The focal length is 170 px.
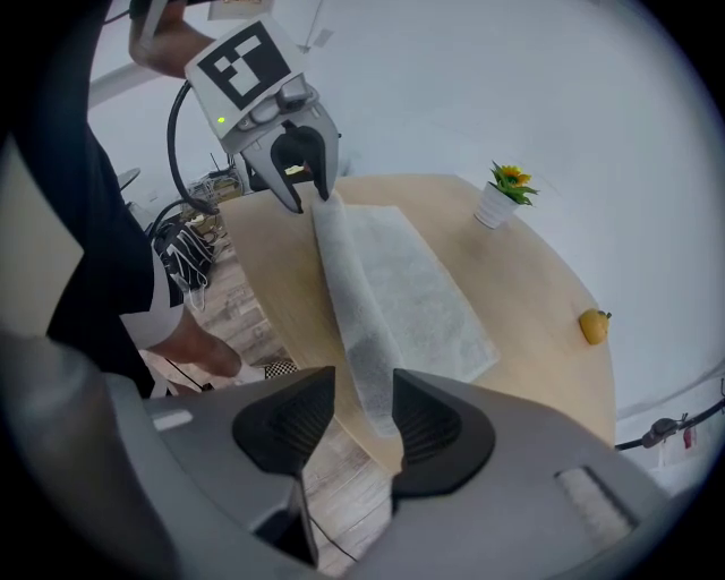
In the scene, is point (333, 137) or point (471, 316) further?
point (471, 316)

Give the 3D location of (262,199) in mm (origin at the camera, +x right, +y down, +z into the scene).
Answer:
(-177, -149, 251)

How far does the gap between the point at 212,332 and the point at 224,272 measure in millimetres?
445

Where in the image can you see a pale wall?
(475, 78)

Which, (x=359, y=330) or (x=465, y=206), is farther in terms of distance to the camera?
(x=465, y=206)

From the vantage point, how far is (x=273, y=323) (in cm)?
14.2

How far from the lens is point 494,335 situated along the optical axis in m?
0.18

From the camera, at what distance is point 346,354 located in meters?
0.14

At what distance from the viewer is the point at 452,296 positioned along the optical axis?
20.5 cm

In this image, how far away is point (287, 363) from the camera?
0.75 m

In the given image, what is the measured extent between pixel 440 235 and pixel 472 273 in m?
0.10

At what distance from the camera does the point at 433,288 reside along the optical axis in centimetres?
20.5

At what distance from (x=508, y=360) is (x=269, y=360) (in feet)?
3.12

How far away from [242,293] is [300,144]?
107.3 cm

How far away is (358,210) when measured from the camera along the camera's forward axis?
277mm

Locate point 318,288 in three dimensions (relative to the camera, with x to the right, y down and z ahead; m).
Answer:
(-0.048, 0.003, 0.174)

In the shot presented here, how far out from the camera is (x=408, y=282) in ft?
0.66

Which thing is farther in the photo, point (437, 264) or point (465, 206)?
point (465, 206)
